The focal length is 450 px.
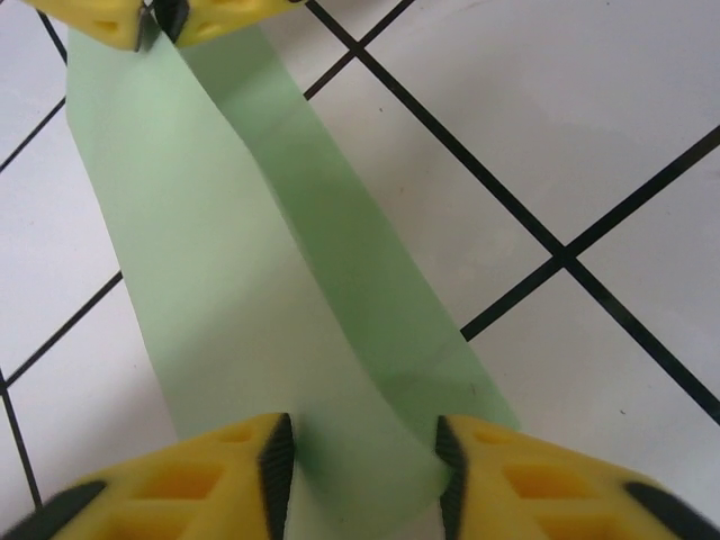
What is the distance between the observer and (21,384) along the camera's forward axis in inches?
7.20

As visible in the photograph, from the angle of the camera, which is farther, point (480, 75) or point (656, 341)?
point (480, 75)

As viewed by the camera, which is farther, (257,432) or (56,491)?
(56,491)

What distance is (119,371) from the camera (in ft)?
0.543

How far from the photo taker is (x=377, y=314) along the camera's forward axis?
0.134 meters

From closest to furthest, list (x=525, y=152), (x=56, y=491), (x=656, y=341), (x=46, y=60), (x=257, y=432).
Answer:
(x=257, y=432) → (x=656, y=341) → (x=525, y=152) → (x=56, y=491) → (x=46, y=60)

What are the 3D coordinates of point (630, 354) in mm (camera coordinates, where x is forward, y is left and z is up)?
(109, -67, -20)

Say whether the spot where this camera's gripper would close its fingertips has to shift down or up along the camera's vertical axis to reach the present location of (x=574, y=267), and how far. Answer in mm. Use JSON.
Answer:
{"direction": "up", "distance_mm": 36}

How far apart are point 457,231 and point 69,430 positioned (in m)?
0.162

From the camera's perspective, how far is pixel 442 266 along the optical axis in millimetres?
130

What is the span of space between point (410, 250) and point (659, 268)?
0.212 ft

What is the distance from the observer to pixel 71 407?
171mm

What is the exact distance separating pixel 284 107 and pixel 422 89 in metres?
0.051

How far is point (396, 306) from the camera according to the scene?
0.132 meters

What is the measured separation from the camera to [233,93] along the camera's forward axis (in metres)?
0.172

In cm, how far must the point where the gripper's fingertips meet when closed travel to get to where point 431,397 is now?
3.5

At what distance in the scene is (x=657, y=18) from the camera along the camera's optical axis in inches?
4.79

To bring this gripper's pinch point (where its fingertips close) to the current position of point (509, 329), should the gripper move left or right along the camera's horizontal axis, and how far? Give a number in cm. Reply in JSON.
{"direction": "right", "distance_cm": 3.9}

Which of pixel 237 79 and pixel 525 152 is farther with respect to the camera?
pixel 237 79

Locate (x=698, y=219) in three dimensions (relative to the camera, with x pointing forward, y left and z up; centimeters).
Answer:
(10.9, -8.4, 1.3)

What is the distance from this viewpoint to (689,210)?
4.33 inches

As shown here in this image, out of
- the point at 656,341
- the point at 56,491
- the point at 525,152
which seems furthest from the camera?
the point at 56,491

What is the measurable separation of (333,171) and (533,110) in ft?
0.210

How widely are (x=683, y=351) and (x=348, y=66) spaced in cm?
13.2

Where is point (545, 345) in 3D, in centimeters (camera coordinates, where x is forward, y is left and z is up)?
(11.6, -4.9, -1.9)

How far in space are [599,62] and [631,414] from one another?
96mm

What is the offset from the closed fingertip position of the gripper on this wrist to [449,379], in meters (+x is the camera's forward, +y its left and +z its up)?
(0.029, -0.024, 0.005)
